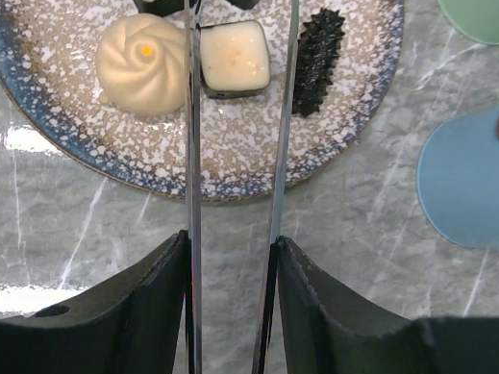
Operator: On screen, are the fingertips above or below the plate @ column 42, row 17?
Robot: The fingertips appear below the plate @ column 42, row 17 in the shot.
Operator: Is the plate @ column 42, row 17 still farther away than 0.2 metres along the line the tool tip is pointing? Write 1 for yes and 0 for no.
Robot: 0
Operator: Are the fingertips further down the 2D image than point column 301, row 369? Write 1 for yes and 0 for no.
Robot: 0.
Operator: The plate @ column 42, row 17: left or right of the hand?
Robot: Compared with the jaws, the plate @ column 42, row 17 is off to the left.
